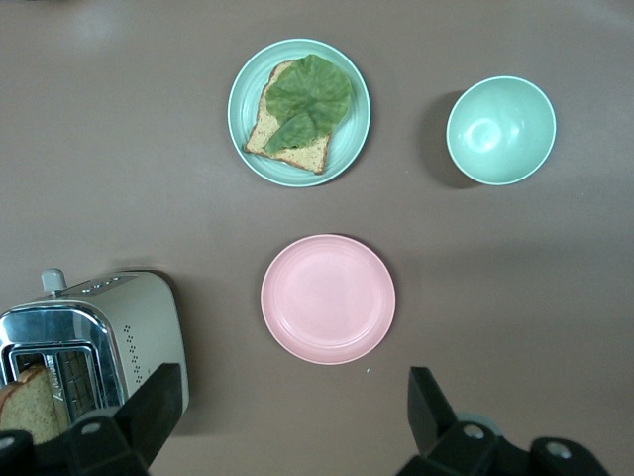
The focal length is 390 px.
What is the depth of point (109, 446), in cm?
9.7
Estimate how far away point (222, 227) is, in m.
0.589
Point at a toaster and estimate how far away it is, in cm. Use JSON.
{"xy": [102, 332], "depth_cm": 43.6}
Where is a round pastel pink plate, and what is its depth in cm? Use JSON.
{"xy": [329, 297], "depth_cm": 58.6}
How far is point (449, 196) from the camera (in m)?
0.554
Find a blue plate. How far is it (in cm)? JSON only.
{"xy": [351, 133], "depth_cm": 54.3}
